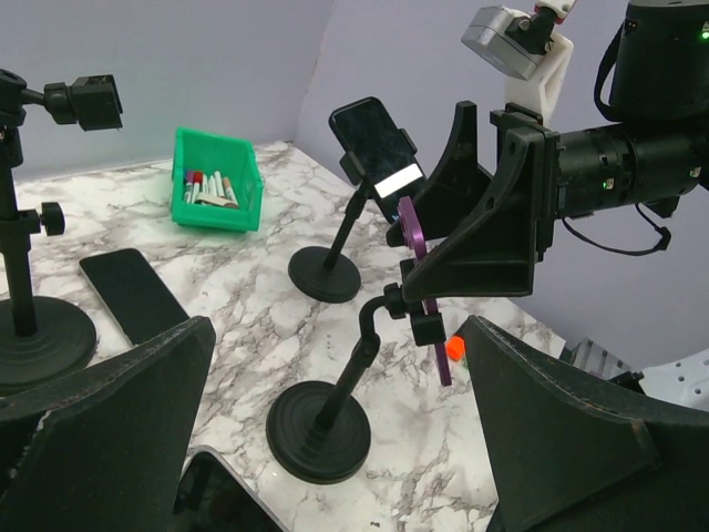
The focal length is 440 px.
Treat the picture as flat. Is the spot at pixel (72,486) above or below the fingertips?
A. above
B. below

B

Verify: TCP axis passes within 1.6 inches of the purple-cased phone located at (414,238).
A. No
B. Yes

A

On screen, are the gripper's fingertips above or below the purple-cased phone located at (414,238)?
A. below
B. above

A

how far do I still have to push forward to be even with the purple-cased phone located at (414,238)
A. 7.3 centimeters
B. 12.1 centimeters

B

